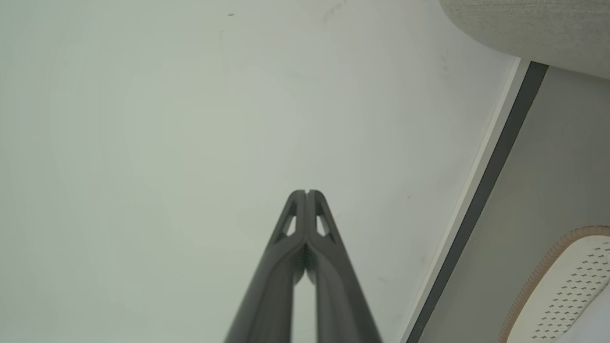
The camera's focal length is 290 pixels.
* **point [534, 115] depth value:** 553 millimeters
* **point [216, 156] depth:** 584 millimeters
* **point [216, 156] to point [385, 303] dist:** 658 millimeters
